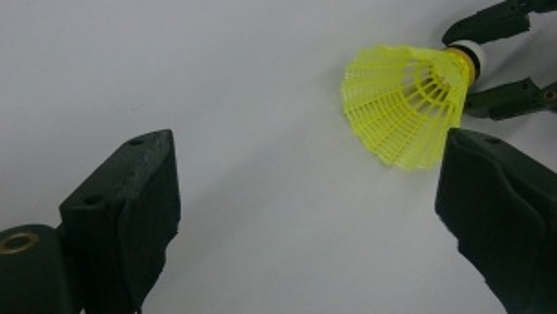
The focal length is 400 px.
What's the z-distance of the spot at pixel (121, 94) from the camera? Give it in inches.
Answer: Around 8.3 inches.
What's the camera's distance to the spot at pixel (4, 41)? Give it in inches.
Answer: Around 8.2 inches.
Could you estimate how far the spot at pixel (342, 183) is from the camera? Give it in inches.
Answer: Around 8.4 inches.
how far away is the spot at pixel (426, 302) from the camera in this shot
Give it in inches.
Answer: Around 8.0 inches.
